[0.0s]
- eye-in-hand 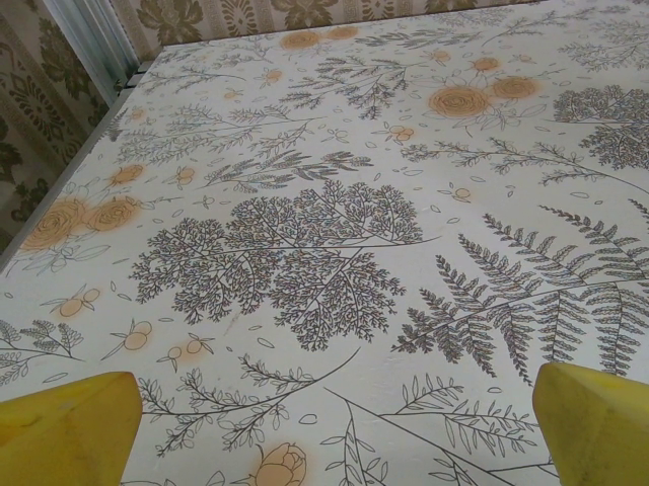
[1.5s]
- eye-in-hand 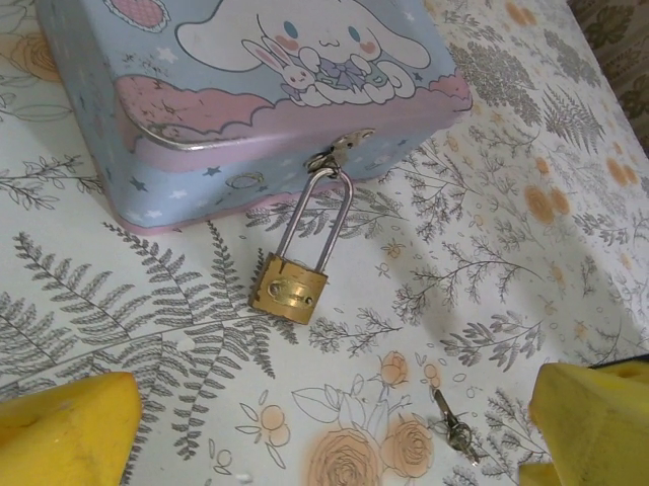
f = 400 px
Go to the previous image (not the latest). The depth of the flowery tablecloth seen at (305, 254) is 206 millimetres.
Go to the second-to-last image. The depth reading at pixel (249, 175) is 255 millimetres.
